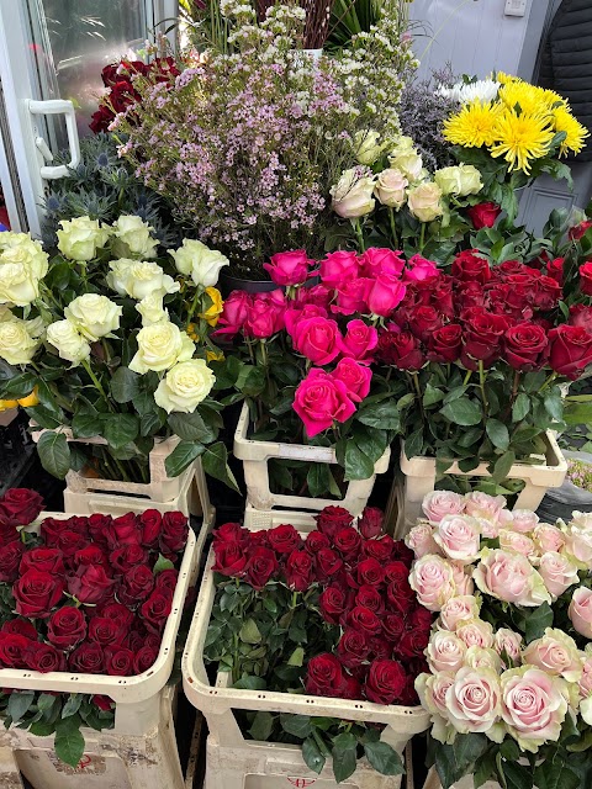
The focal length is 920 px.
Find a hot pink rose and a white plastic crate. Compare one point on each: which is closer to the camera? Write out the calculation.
Hot pink rose: pixel (322, 402), depth: about 130.7 cm
White plastic crate: pixel (294, 451), depth: about 147.4 cm
Comparison: 130.7 < 147.4
Answer: hot pink rose
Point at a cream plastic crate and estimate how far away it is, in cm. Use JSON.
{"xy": [518, 471], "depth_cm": 150.8}
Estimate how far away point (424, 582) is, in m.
1.373
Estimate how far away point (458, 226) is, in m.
1.696
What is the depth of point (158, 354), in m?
1.321
